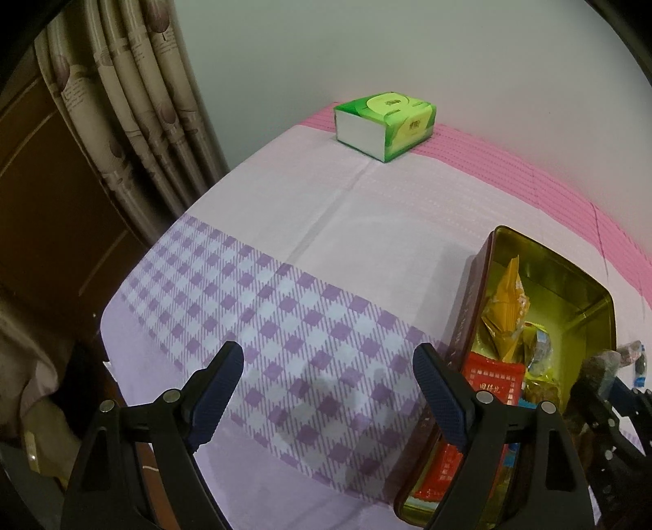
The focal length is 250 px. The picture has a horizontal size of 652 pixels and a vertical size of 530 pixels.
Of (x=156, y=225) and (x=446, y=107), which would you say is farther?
(x=156, y=225)

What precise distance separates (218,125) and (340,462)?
959mm

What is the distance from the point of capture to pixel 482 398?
6.6 centimetres

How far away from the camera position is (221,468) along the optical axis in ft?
0.451

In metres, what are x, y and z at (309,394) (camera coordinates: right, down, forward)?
(-0.013, 0.086, 0.168)

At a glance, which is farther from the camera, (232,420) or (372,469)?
(232,420)

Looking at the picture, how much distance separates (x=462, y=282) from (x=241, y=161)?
859mm

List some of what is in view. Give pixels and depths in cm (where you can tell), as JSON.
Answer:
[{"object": "tin", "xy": [587, 302]}, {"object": "green tissue pack", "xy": [385, 124], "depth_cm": 26.3}]

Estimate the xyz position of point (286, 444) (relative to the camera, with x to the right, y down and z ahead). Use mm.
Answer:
(-29, 121, 148)

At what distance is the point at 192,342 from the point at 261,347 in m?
0.069

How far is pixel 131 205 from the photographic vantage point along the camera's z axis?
61.2 cm

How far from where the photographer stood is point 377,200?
0.878 ft

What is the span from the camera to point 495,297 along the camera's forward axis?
0.169 meters

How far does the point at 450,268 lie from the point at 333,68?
46.6cm

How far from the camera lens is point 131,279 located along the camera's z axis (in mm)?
239

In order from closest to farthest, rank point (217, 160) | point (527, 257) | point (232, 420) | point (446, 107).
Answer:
point (232, 420) < point (527, 257) < point (446, 107) < point (217, 160)

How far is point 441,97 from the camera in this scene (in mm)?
332

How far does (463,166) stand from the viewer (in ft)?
0.994
